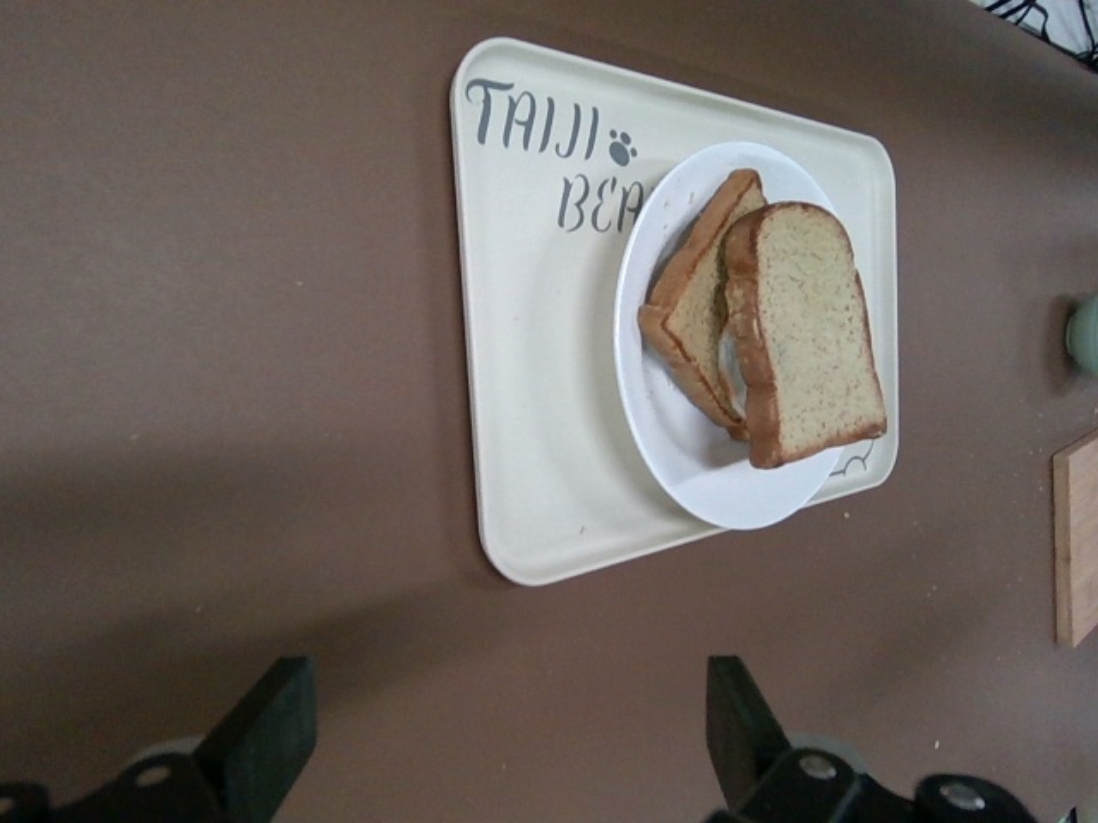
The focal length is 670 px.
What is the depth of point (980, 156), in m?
0.63
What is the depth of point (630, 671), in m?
0.39
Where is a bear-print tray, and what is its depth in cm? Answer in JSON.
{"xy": [567, 138], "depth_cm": 34.5}
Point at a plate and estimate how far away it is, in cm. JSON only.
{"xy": [692, 455], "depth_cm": 40.3}
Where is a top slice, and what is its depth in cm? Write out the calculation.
Location: (798, 321)
Edge pixels: (779, 205), (820, 450)
Apparent size = √((820 − 779)² + (450 − 205)²) = 248 px
Real size ≈ 13.4 cm
Depth = focal length × real size / apparent size = 670 × 13.4 / 248 = 36.2 cm
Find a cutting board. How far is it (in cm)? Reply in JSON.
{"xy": [1073, 463], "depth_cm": 76.6}
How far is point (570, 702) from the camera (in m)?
0.36
